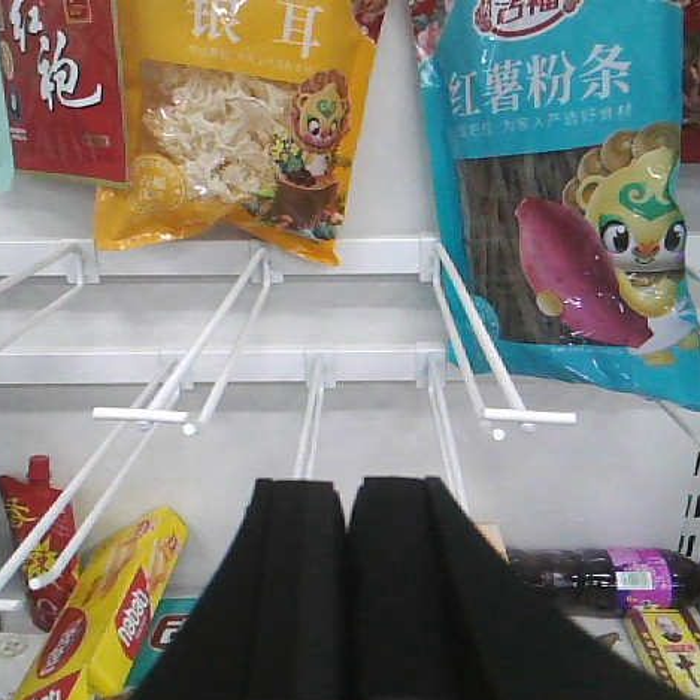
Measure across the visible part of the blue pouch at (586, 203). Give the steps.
Actual size: about 16.9 cm
Edge pixels: (439, 215), (673, 197)
Size in pixels = sqrt((673 - 439)^2 + (215 - 197)^2) = 235 px
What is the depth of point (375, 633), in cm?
8.2
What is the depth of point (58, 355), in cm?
63.0
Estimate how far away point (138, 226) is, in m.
0.52
